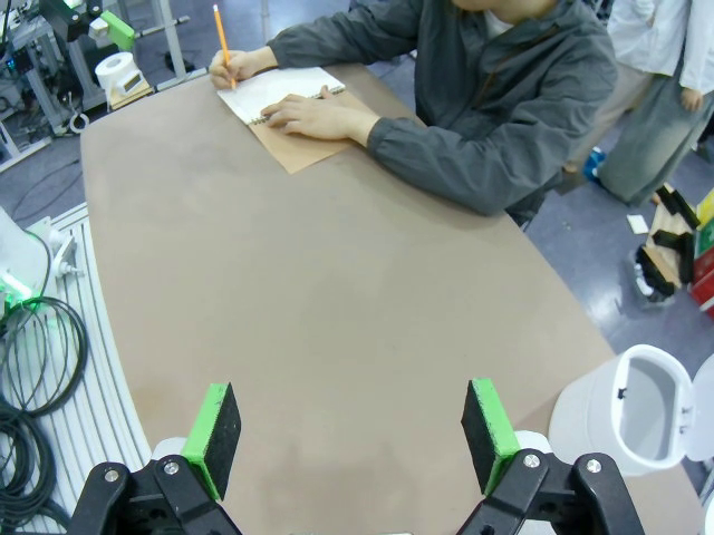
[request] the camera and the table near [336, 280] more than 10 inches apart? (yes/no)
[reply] yes
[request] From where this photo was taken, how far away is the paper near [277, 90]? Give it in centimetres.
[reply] 70.8 centimetres
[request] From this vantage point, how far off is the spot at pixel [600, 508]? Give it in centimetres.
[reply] 6.6 centimetres
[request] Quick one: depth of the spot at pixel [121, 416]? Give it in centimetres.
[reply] 54.0 centimetres
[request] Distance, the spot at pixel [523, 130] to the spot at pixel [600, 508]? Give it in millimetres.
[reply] 560 millimetres
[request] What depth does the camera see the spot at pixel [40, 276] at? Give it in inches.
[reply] 24.4 inches
